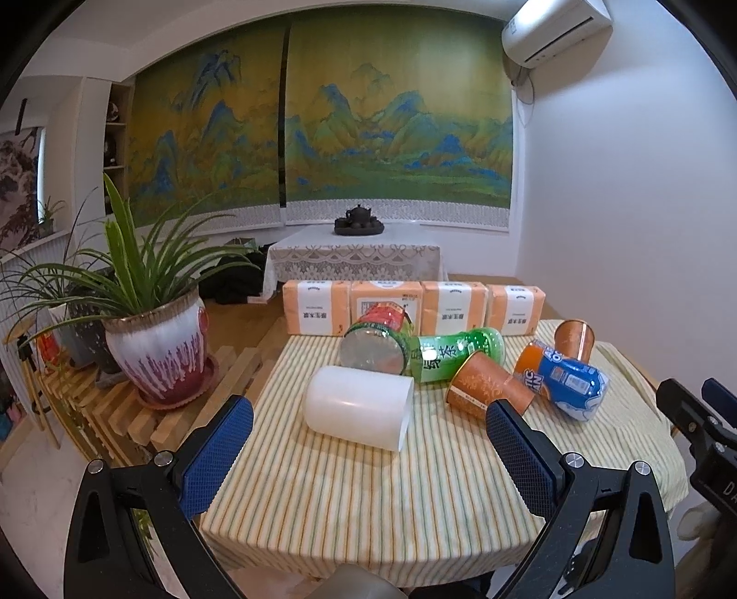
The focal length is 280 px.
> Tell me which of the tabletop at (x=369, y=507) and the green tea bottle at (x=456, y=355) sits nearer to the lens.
The tabletop.
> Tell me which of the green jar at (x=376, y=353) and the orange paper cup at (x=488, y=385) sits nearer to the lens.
The orange paper cup.
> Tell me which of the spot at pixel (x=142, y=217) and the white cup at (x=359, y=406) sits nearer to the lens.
The white cup at (x=359, y=406).
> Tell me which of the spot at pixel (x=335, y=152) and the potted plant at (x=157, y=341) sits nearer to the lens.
The potted plant at (x=157, y=341).
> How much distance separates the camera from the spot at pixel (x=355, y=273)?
1131 millimeters.
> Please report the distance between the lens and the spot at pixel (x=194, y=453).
65 millimeters.
